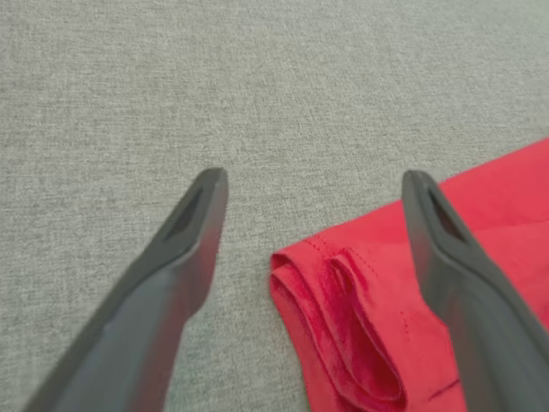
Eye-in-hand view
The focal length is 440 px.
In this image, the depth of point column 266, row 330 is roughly 156mm.
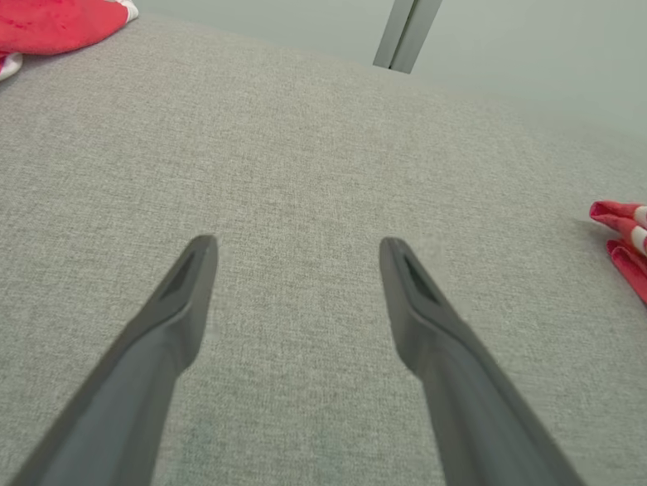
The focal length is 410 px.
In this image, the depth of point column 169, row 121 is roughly 250mm.
